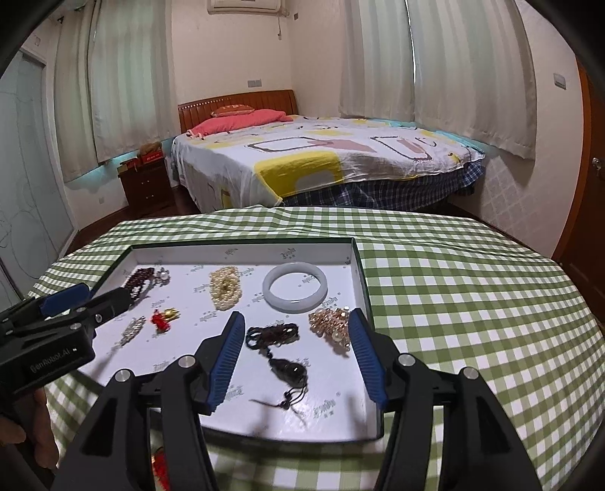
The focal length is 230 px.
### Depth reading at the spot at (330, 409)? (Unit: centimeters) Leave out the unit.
14.3

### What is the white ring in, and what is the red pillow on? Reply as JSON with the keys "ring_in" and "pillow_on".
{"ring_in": "tray", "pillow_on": "bed"}

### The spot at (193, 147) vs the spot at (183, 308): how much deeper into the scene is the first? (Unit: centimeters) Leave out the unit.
83.3

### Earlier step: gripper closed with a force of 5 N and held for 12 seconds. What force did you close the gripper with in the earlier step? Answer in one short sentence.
I closed the gripper with a force of 5 N.

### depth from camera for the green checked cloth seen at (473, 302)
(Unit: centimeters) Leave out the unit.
20.5

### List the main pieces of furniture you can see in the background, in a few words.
Bed, nightstand

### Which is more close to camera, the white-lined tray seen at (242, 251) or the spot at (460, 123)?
white-lined tray seen at (242, 251)

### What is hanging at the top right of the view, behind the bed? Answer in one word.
Curtains

